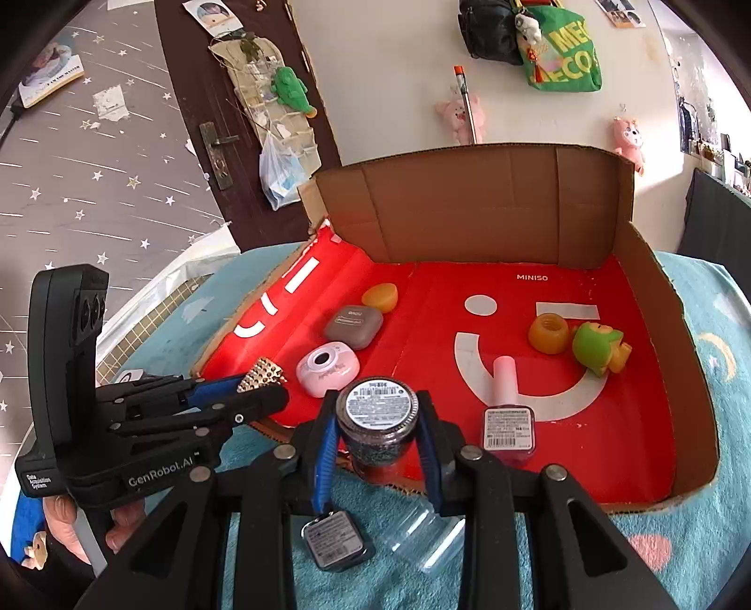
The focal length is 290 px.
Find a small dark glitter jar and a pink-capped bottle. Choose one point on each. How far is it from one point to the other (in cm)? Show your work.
Small dark glitter jar: pixel (376, 409), depth ≈ 10.0 cm
Pink-capped bottle: pixel (509, 422), depth ≈ 15.2 cm
Gap in the image plane ≈ 8.4 cm
Depth gap = 15.2 - 10.0 = 5.2 cm
Straight-line distance = √(gap in the image plane² + depth gap²) = √(8.4² + 5.2²) = 9.9 cm
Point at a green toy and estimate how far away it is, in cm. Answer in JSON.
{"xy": [598, 348], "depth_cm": 15.7}
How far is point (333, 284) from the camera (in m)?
0.331
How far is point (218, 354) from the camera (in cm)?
22.8
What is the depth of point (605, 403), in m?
0.152
